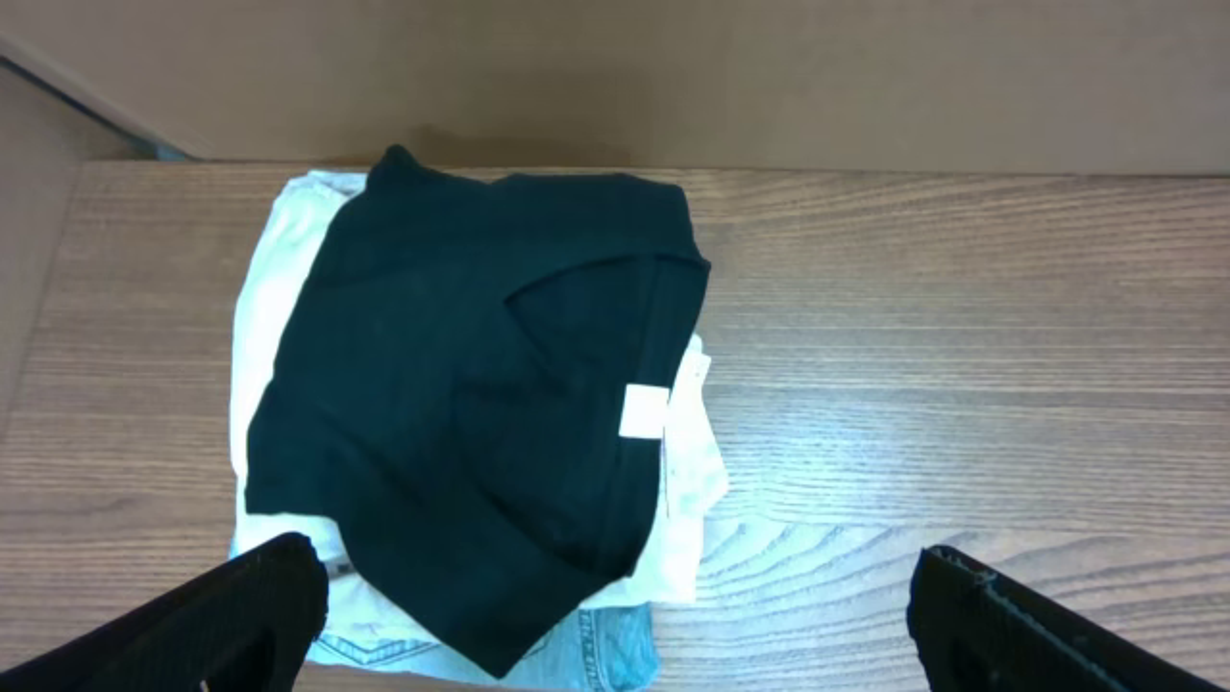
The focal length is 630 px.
The physical width of the black garment near (502, 296) comes out to 7.8 in.
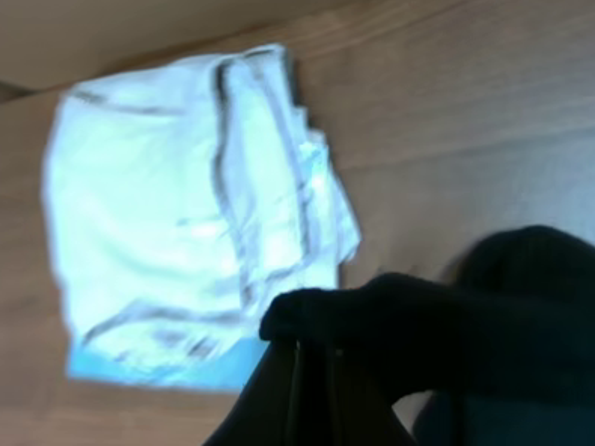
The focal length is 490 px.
The physical width of the fabric near (199, 214) comes out to 10.8 in.
